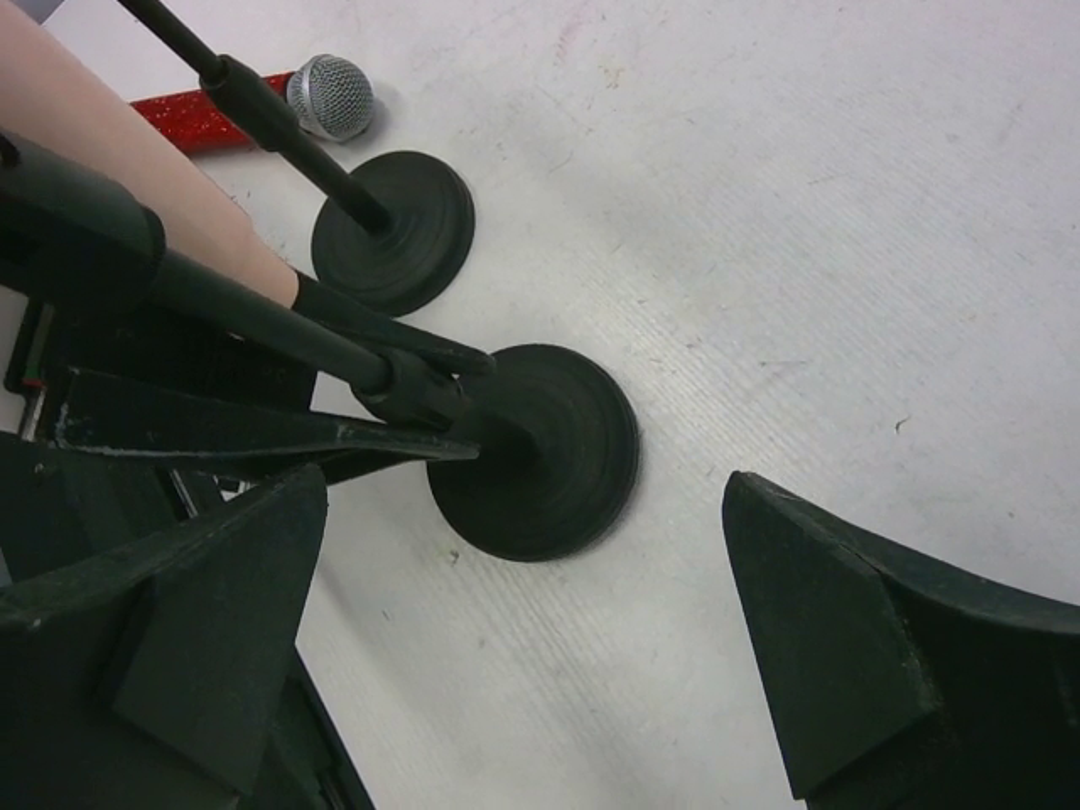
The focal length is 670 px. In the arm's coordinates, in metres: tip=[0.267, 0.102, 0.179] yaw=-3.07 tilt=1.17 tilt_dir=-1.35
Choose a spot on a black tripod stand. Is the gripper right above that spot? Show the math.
Black tripod stand: pixel (530, 448)
Where the gripper would land: (656, 542)
Error right in the image ≈ -0.057 m
Error up in the image ≈ 0.046 m
Image right, in the arm's axes = (cos(yaw), sin(yaw)) = (cos(-3.07), sin(-3.07)) = (-0.997, -0.072)
Image up, in the arm's axes = (-sin(yaw), cos(yaw)) = (0.072, -0.997)
Move = error right × image right + error up × image up = -0.057 × (-0.997, -0.072) + 0.046 × (0.072, -0.997) = (0.060, -0.042) m
Target = tip + move = (0.267, 0.102) + (0.060, -0.042) = (0.327, 0.060) m
Length of the move = √(0.060² + (-0.042)²) = 0.073 m
Lined up (within 0.02 m)? 0.073 ≥ 0.02, so no
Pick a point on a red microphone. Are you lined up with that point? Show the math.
Red microphone: pixel (328, 93)
Where the gripper would land: (656, 542)
Error right in the image ≈ -0.184 m
Error up in the image ≈ 0.276 m
Image right, in the arm's axes = (cos(yaw), sin(yaw)) = (cos(-3.07), sin(-3.07)) = (-0.997, -0.072)
Image up, in the arm's axes = (-sin(yaw), cos(yaw)) = (0.072, -0.997)
Move = error right × image right + error up × image up = -0.184 × (-0.997, -0.072) + 0.276 × (0.072, -0.997) = (0.203, -0.262) m
Target = tip + move = (0.267, 0.102) + (0.203, -0.262) = (0.470, -0.160) m
Length of the move = √(0.203² + (-0.262)²) = 0.331 m
Lined up (within 0.02 m)? 0.331 ≥ 0.02, so no
